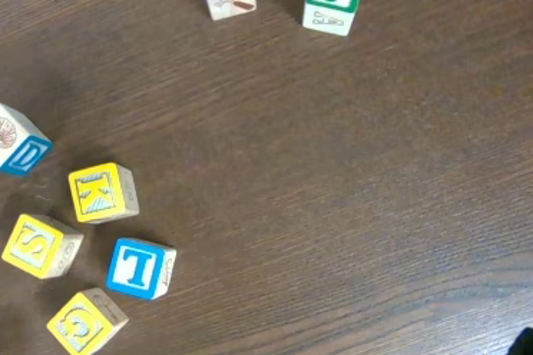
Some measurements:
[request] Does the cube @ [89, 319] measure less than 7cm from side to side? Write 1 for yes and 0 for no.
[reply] 1
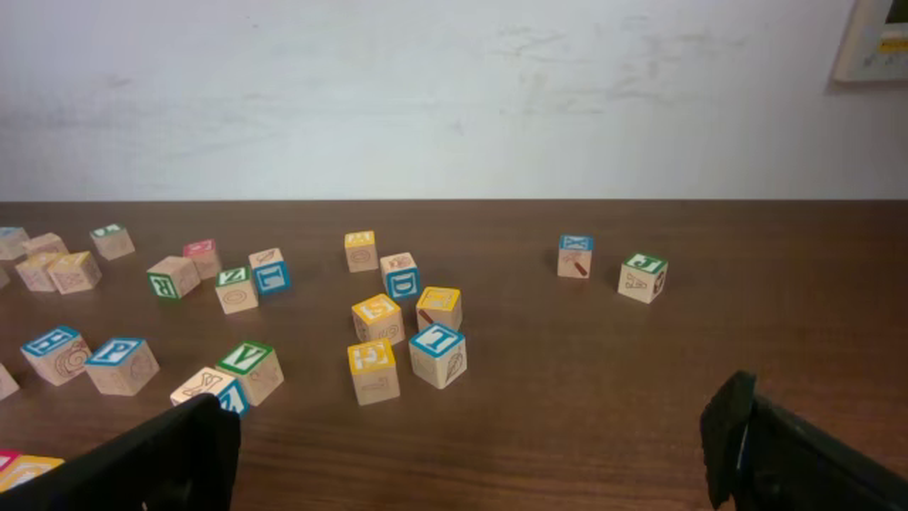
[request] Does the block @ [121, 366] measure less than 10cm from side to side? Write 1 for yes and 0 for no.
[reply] 1
